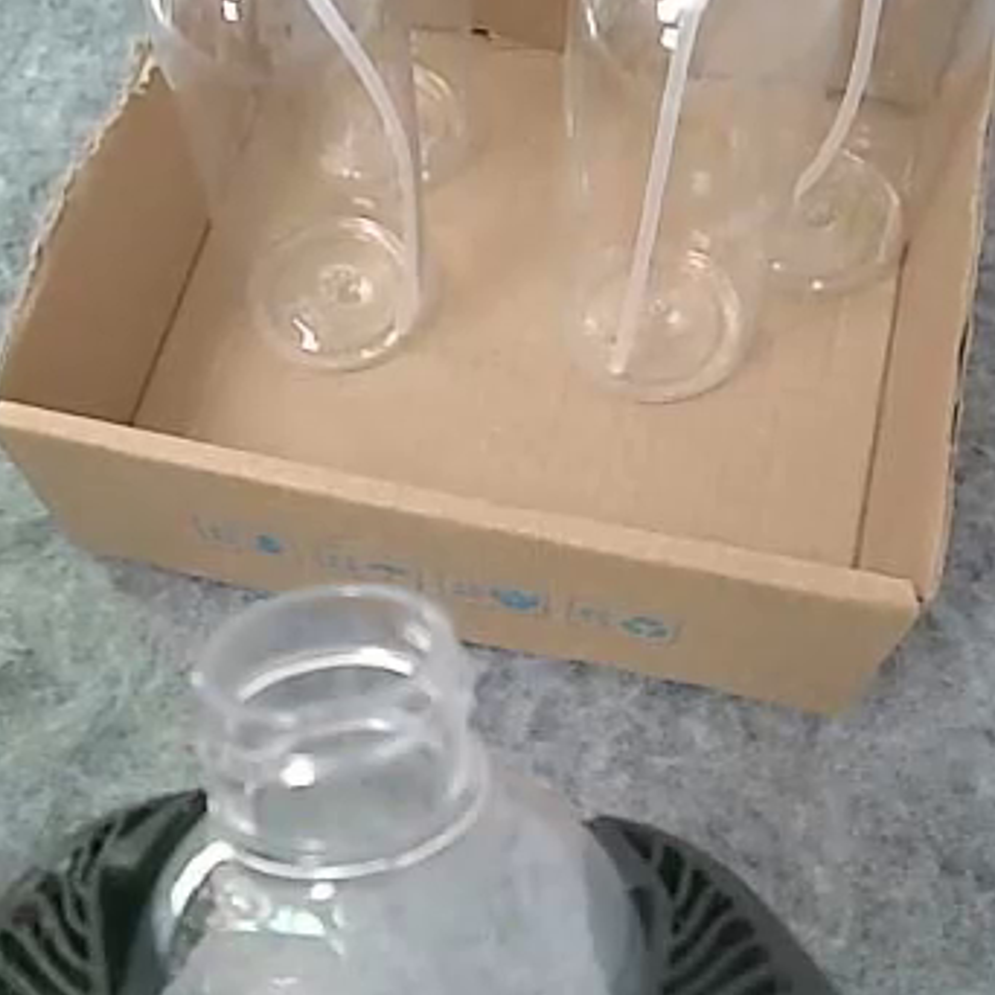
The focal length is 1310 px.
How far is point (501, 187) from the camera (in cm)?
30.5
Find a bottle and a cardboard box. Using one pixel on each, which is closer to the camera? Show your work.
Bottle: pixel (385, 967), depth ≈ 11.0 cm
Cardboard box: pixel (539, 516), depth ≈ 21.3 cm
Comparison: 11.0 < 21.3
Answer: bottle
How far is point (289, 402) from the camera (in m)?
0.286
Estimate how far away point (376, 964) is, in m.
0.110
